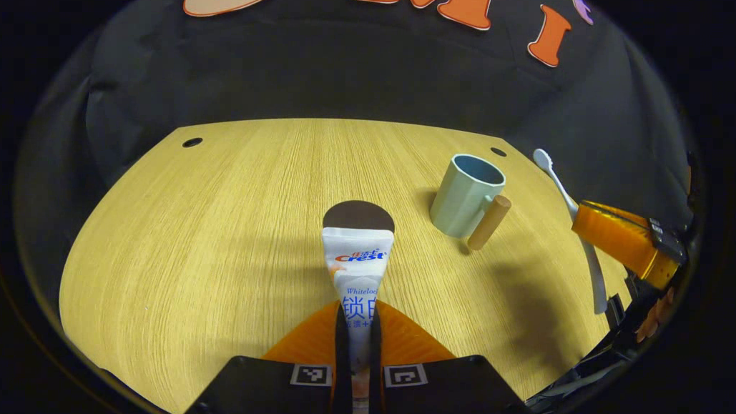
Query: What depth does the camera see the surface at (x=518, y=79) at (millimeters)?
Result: 505 millimeters, roughly.
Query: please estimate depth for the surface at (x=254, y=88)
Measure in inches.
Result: Estimated at 18.7 inches.
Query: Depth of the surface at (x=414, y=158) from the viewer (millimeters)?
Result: I'd estimate 473 millimeters.
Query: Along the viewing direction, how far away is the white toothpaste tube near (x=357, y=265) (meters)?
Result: Somewhere near 0.136 meters.
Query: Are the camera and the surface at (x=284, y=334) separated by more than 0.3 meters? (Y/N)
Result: N
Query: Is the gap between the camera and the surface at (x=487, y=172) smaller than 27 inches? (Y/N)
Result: Y
